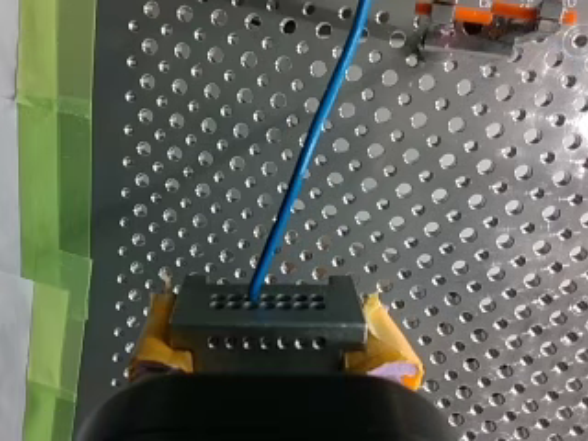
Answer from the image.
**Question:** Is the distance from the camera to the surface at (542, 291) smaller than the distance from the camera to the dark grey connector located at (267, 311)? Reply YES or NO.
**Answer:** NO

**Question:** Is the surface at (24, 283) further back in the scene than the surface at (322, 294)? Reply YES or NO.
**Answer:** YES

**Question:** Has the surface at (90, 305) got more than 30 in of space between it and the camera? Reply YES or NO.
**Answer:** NO

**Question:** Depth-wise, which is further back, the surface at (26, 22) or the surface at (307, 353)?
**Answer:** surface at (26, 22)

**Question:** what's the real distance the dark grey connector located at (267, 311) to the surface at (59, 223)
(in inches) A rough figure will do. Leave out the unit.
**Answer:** 11

